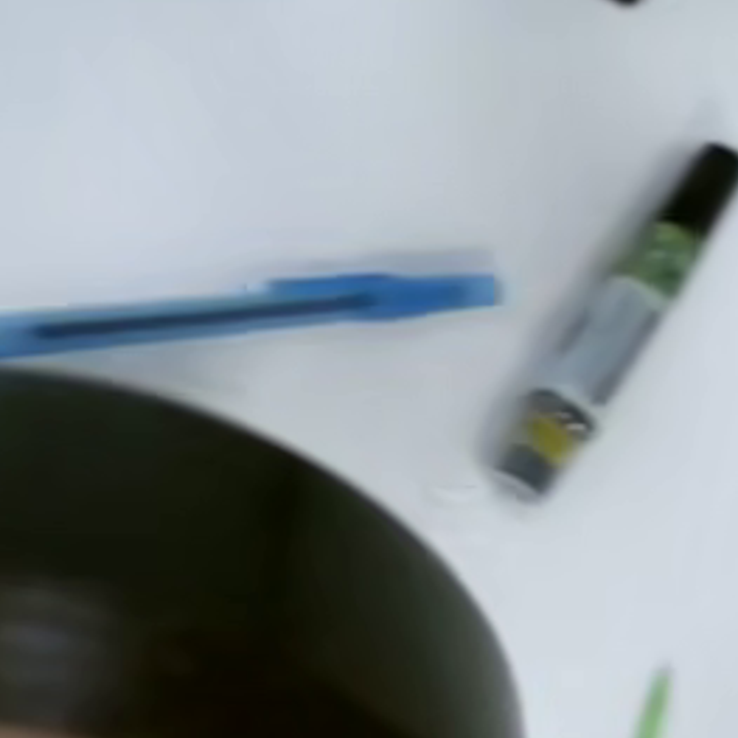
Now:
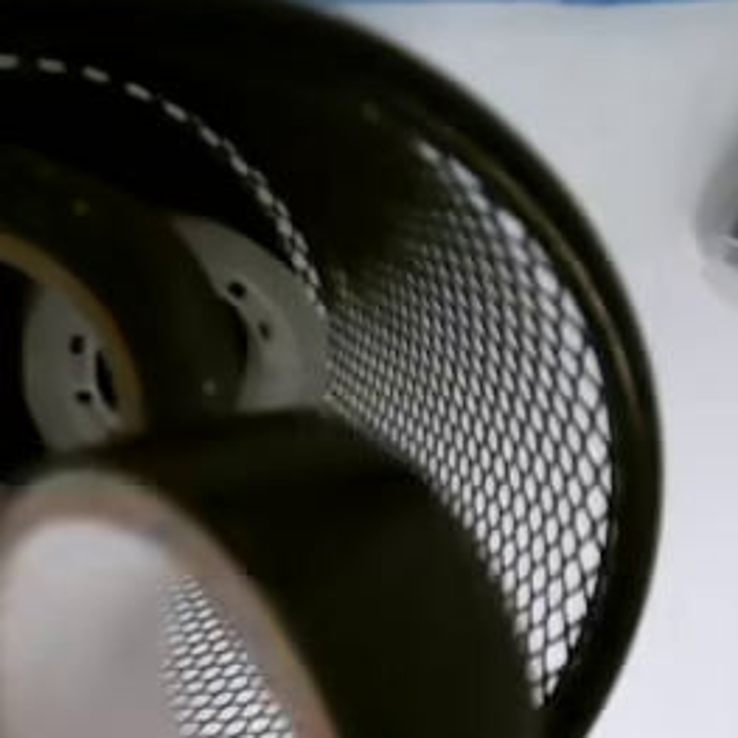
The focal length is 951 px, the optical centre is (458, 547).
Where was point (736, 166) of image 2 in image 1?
[499, 419]
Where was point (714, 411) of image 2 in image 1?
[495, 596]
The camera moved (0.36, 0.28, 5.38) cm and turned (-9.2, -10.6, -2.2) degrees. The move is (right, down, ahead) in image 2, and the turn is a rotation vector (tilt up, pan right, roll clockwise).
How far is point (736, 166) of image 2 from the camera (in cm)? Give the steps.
Same point in image 1: (499, 419)
Lens distortion: small
Corrected for the turn = (499, 419) rotated by (9.2, 10.6, 2.2) degrees = (692, 258)
Disparity in y = 258 - 166 = 92 px
Pixels from centre = 258 - 547 = -289 px
Depth = (focal length * move down - pixels from centre * move ahead) / disparity = (951 * 0.28 - (-289) * 5.38) / 92 = (266.28 - (-1554.82)) / 92 = 1821.1 / 92 = 19.8 cm
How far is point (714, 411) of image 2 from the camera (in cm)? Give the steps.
Same point in image 1: (495, 596)
Lens distortion: small
Corrected for the turn = (495, 596) rotated by (9.2, 10.6, 2.2) degrees = (676, 447)
Disparity in x = 676 - 714 = -38 px
Pixels from centre = 676 - 458 = 218 px
Depth = (focal length * move right - pixels from centre * move ahead) / disparity = (951 * 0.36 - 218 * 5.38) / (-38) = (342.36 - 1172.84) / (-38) = -830.48 / (-38) = 21.9 cm
